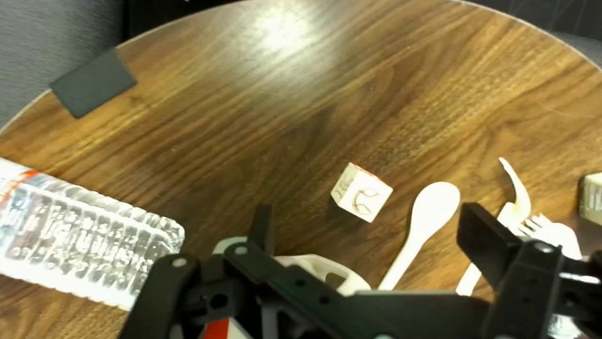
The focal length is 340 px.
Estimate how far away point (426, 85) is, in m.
0.265
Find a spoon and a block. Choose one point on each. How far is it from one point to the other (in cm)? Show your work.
Spoon: pixel (422, 228), depth: about 29.6 cm
Block: pixel (360, 193), depth: about 25.3 cm
Offset in the image plane: about 6.8 cm
Depth offset = 29.6 - 25.3 = 4.3 cm
Straight-line distance = sqrt(offset in the image plane^2 + depth offset^2) = sqrt(6.8^2 + 4.3^2) = 8.0 cm
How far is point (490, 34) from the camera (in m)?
0.261
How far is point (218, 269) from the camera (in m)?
0.113
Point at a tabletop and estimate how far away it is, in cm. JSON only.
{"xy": [225, 117], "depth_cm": 25.2}
